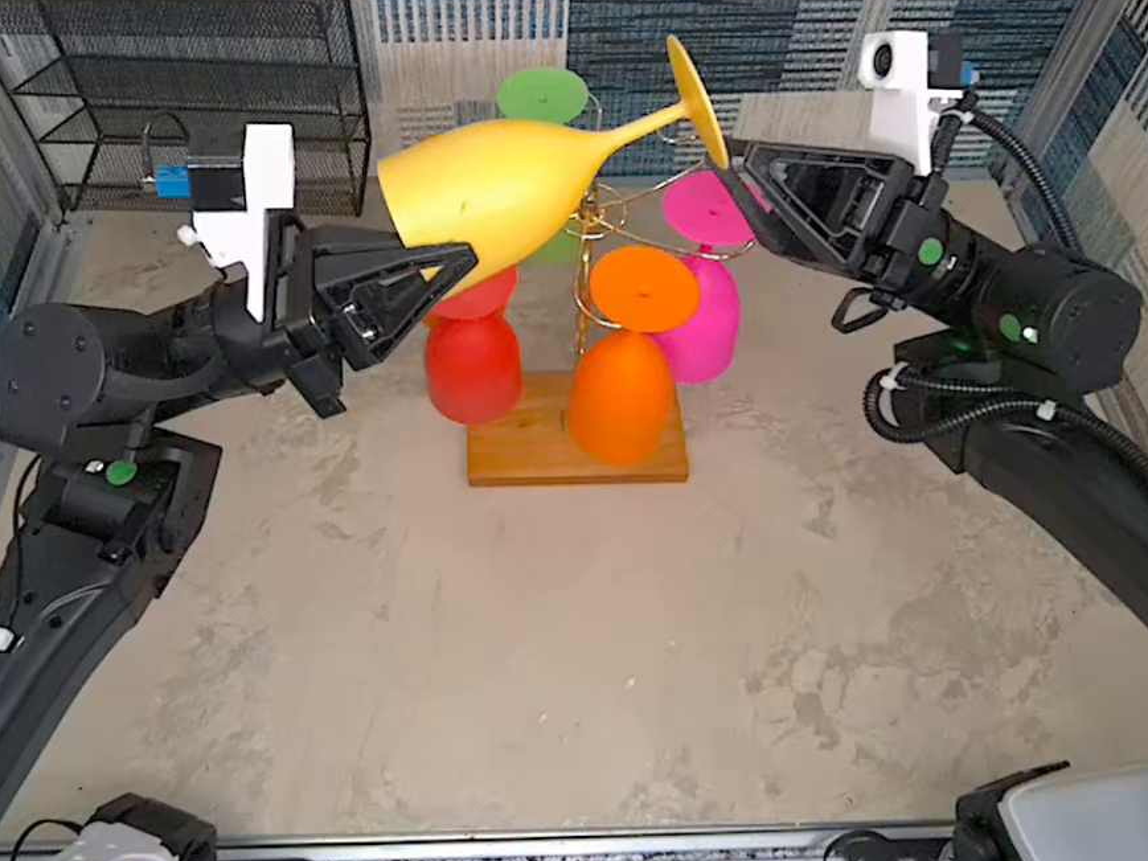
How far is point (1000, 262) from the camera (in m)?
0.55
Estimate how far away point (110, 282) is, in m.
1.15
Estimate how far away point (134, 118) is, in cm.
118.3
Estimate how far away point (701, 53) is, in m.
1.14
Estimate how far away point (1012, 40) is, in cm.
113.1
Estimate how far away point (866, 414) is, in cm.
61.7
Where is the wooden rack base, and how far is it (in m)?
(533, 443), 0.993 m
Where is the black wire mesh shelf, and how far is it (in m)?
(97, 36), 1.099 m
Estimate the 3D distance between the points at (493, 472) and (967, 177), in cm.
73.4
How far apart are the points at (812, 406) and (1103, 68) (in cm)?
49.5
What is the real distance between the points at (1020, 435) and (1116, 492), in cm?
5.6
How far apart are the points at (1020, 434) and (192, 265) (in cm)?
89.4
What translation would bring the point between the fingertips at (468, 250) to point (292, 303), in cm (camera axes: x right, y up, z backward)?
-8.4, -2.6, 3.2
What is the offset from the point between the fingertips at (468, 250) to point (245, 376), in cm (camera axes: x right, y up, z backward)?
-11.5, -6.5, -0.2
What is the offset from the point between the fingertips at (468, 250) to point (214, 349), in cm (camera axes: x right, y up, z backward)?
-12.8, -5.0, 0.6
